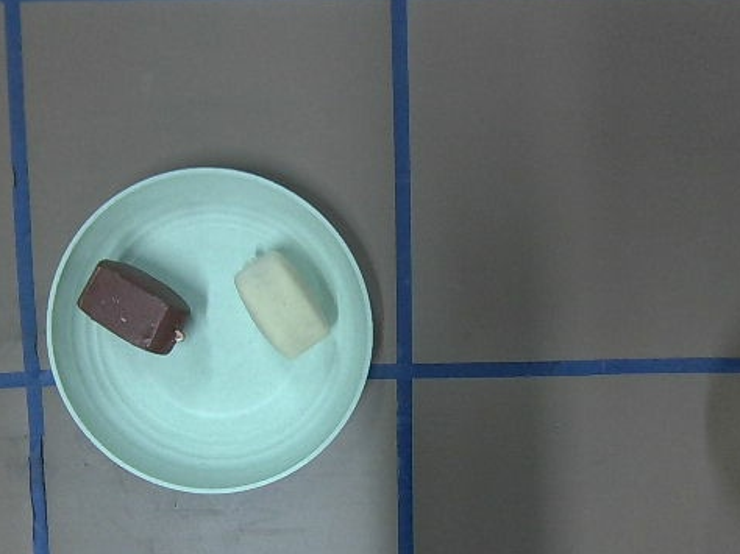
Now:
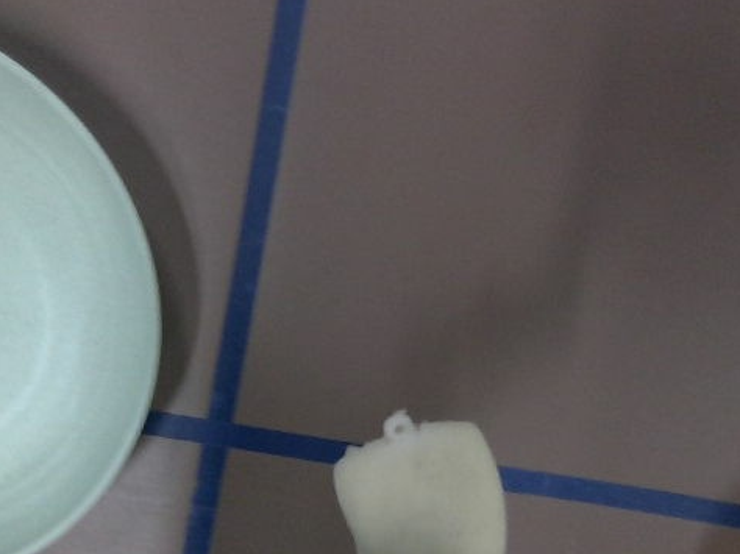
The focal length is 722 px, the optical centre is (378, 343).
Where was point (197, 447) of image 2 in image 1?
[395, 381]
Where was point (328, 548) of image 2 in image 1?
[481, 430]
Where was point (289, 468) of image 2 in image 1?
[449, 385]
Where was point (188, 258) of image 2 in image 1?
[372, 273]
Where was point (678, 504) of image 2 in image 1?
[688, 364]
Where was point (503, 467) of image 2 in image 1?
[575, 361]
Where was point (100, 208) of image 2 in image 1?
[326, 252]
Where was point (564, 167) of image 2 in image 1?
[572, 179]
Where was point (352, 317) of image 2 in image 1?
[469, 288]
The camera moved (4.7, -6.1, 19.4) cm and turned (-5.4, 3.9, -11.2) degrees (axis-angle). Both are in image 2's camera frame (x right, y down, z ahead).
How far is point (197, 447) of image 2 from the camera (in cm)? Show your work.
In image 1: (395, 381)
Lens distortion: small
With the camera's turn undone = (395, 381) rotated by (5.4, -3.9, 11.2) degrees = (345, 311)
Parallax in x = 345 − 197 = 148 px
Pixels from centre = 345 − 378 = -33 px
Depth = (focal length × move right − pixels from centre × move ahead) / parallax = (722 × 4.7 − (-33) × 19.4) / 148 = (3393.4 − (-640.2)) / 148 = 4033.6 / 148 = 27.3 cm
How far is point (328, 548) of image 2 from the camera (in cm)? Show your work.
In image 1: (481, 430)
Lens distortion: small
With the camera's turn undone = (481, 430) rotated by (5.4, -3.9, 11.2) degrees = (419, 375)
Parallax in y = 375 − 548 = -173 px
Pixels from centre = 375 − 343 = 32 px
Depth = (focal length × move down − pixels from centre × move ahead) / parallax = (722 × (-6.1) − 32 × 19.4) / (-173) = (-4404.2 − 620.8) / (-173) = -5025 / (-173) = 29.0 cm
